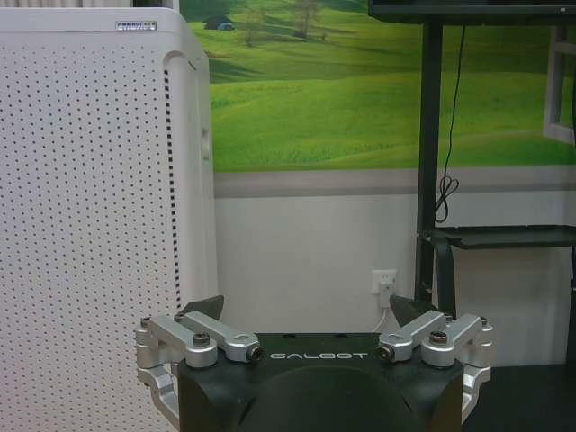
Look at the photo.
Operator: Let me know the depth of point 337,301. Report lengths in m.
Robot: 1.210 metres
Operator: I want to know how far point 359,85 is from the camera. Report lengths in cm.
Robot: 111.0 centimetres
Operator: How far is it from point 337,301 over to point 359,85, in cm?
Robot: 70.8 centimetres
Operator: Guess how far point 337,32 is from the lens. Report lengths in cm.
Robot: 108.8 centimetres
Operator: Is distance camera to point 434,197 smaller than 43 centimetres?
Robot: no
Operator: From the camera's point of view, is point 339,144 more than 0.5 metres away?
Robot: yes
